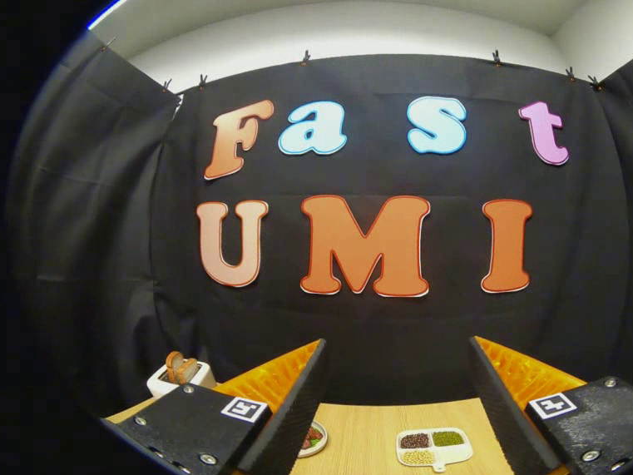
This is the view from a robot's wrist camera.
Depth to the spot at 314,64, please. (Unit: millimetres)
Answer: Around 878 mm.
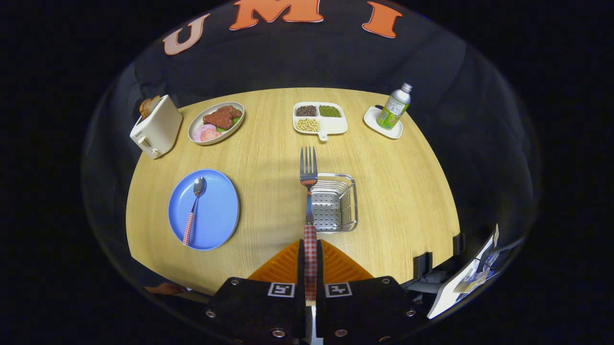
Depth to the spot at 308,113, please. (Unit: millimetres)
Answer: Around 430 mm.
